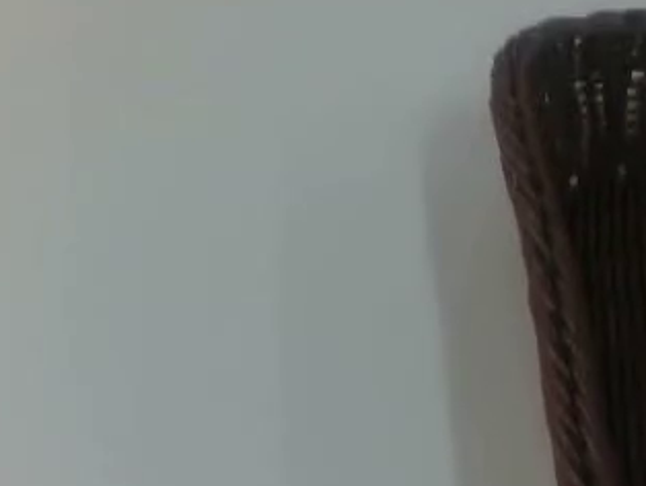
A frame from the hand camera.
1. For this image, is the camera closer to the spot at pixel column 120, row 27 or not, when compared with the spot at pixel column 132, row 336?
no
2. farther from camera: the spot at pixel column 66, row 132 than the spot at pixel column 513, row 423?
yes
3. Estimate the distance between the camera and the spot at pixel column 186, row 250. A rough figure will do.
about 539 mm
